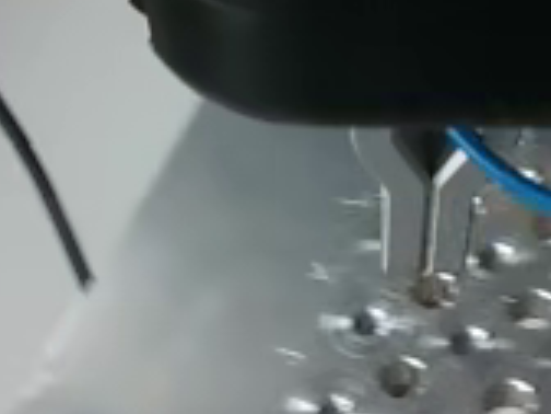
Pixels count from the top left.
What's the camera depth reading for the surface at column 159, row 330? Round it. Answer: 20 cm
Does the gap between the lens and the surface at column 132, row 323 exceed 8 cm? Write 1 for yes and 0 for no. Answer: 1
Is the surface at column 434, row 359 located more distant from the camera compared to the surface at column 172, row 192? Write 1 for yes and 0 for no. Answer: 0
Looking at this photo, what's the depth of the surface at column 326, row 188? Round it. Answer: 22 cm
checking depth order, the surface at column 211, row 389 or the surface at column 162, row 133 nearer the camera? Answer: the surface at column 211, row 389
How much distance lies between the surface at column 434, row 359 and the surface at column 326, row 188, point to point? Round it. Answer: 5 cm
